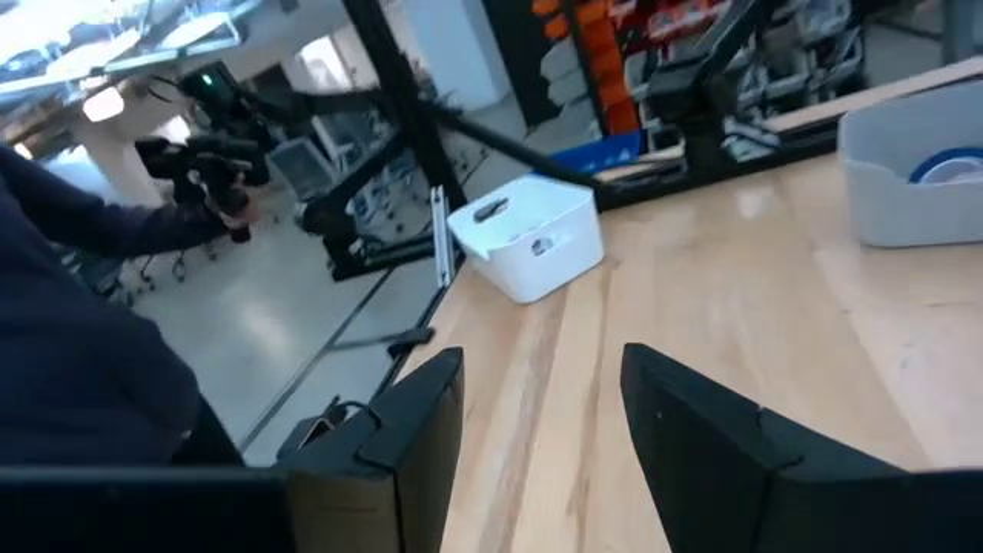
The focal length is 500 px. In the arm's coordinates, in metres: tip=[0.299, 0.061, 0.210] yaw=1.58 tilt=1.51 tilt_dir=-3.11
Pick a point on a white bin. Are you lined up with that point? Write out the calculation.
White bin: at (906, 214)
Going straight down, the gripper lands: below the picture
Gap right in the picture ≈ 0.271 m
Gap up in the picture ≈ 0.280 m
Picture right, in the arm's axes = (cos(yaw), sin(yaw)) = (cos(1.58), sin(1.58)) = (-0.009, 1.000)
Picture up, in the arm's axes = (-sin(yaw), cos(yaw)) = (-1.000, -0.009)
Move = gap right · picture right + gap up · picture up = 0.271 · (-0.009, 1.000) + 0.280 · (-1.000, -0.009) = (-0.282, 0.268) m
Goal = tip + move = (0.299, 0.061) + (-0.282, 0.268) = (0.017, 0.329) m
Length of the move = √((-0.282)² + 0.268²) = 0.389 m
Lined up (within 0.02 m)? 0.389 ≥ 0.02, so no
